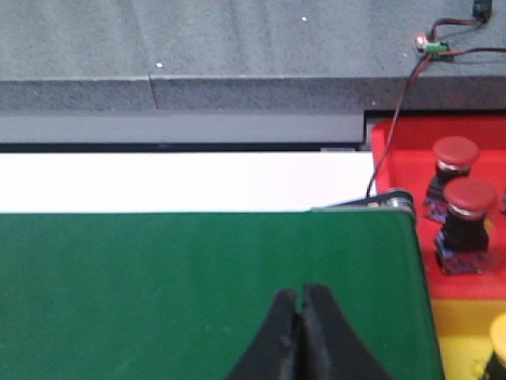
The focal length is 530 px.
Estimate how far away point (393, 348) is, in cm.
30.5
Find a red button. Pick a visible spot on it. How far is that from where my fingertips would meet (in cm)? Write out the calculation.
Where the fingertips would meet: pixel (310, 330), depth ~ 11.7 cm
Red button: pixel (454, 150), depth ~ 44.7 cm
Forward = object depth - fingertip depth = 44.7 - 11.7 = 33.0 cm
Right of the fingertips ~ 13.0 cm
Down from the fingertips ~ -6.0 cm
Straight-line distance = sqrt(forward**2 + right**2 + down**2) = sqrt(33.0**2 + 13.0**2 + (-6.0)**2) = 36.0 cm
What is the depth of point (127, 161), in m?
0.595
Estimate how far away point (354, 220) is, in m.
0.392
